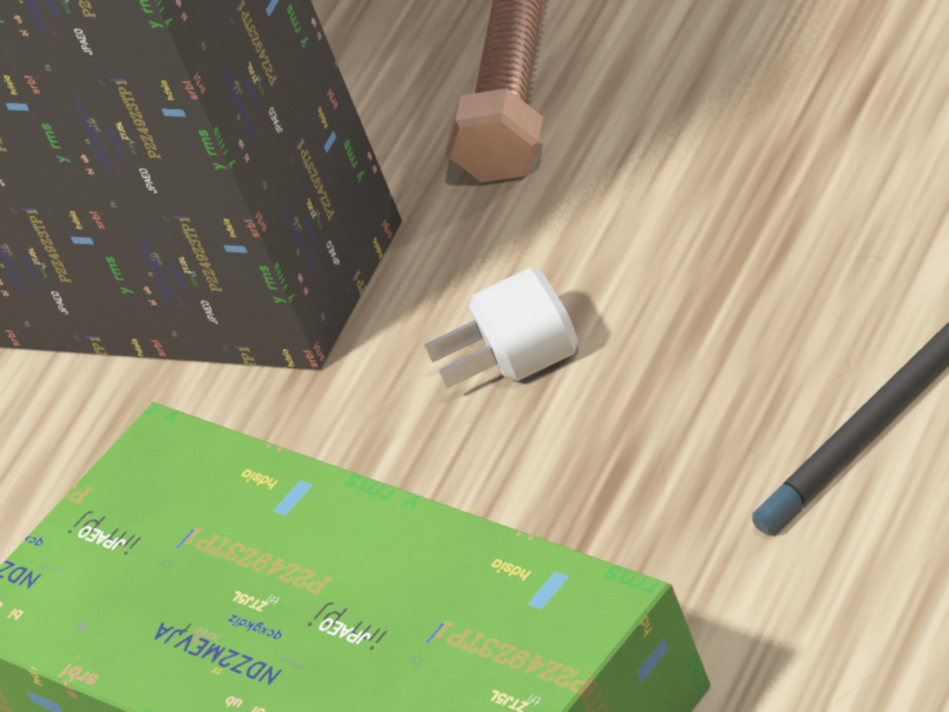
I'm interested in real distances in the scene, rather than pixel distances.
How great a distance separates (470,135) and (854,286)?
0.133 metres

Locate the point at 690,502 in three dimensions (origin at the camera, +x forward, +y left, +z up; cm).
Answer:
(109.5, -5.7, -3.9)

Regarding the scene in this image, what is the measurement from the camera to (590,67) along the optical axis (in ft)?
4.079

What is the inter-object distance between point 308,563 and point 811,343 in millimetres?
159

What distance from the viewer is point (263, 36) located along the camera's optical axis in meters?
1.140

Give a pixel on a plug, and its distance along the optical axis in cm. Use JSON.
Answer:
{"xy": [509, 331], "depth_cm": 114.0}

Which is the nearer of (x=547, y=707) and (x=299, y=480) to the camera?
(x=547, y=707)

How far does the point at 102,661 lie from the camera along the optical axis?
1060 mm

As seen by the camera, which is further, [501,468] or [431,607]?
[501,468]

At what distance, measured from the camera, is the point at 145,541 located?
1088 millimetres

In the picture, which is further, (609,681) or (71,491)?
(71,491)

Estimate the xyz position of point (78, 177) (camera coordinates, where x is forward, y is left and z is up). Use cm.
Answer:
(115.6, 11.1, 5.0)

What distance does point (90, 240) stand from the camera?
1.175 metres

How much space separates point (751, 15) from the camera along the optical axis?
1.238 meters

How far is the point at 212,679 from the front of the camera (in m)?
1.043

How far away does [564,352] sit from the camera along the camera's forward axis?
1.146 meters

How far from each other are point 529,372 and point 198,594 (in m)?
0.130

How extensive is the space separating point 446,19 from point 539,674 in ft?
1.077
